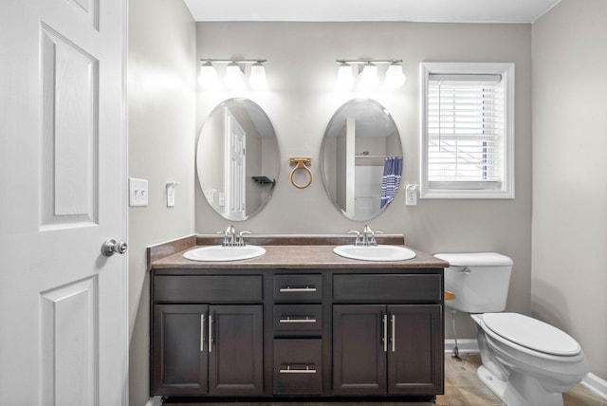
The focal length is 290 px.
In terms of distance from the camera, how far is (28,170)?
80 centimetres

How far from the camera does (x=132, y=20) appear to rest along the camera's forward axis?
4.26 ft

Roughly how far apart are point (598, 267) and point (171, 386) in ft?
7.96

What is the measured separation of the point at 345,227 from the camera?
208 centimetres

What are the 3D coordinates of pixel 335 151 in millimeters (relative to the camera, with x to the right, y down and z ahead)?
(227, -369, 2062)

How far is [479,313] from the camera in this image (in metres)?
1.86

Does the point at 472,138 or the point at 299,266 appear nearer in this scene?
the point at 299,266

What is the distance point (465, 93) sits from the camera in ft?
6.90

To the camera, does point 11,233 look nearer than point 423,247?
Yes

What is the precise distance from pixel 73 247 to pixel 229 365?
37.6 inches

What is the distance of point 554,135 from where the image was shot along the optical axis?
1.91m

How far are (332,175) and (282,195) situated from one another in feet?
1.27

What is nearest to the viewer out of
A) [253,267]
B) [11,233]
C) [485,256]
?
[11,233]

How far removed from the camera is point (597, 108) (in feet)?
5.38

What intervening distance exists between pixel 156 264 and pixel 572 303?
2449mm

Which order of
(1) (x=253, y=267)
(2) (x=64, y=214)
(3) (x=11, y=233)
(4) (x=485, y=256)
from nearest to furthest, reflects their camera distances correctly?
1. (3) (x=11, y=233)
2. (2) (x=64, y=214)
3. (1) (x=253, y=267)
4. (4) (x=485, y=256)

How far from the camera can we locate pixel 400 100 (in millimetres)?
2070

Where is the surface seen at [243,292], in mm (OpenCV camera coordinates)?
(-312, 465, 1497)

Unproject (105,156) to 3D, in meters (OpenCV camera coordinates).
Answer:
(-0.75, -0.18, 1.10)

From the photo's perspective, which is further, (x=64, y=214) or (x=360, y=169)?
(x=360, y=169)

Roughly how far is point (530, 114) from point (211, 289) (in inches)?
96.1

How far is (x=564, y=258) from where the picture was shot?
6.04 feet

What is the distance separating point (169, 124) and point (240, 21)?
3.18 feet
